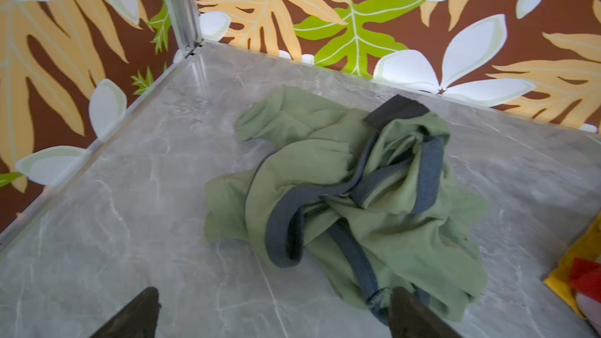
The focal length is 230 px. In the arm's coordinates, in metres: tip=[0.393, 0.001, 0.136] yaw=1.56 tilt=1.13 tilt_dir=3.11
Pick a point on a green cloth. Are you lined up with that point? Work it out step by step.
Green cloth: at (419, 249)
Going straight down, the gripper lands at: (264, 335)
Offset right in the image ≈ 0.109 m
Offset up in the image ≈ 0.042 m
Image right, in the arm's axes = (cos(yaw), sin(yaw)) = (cos(1.56), sin(1.56)) = (0.011, 1.000)
Image up, in the arm's axes = (-sin(yaw), cos(yaw)) = (-1.000, 0.011)
Move = offset right × image right + offset up × image up = 0.109 × (0.011, 1.000) + 0.042 × (-1.000, 0.011) = (-0.041, 0.109) m
Target = tip + move = (0.393, 0.001) + (-0.041, 0.109) = (0.352, 0.110) m
Length of the move = √((-0.041)² + 0.109²) = 0.116 m
Lined up (within 0.02 m)? 0.116 ≥ 0.02, so no
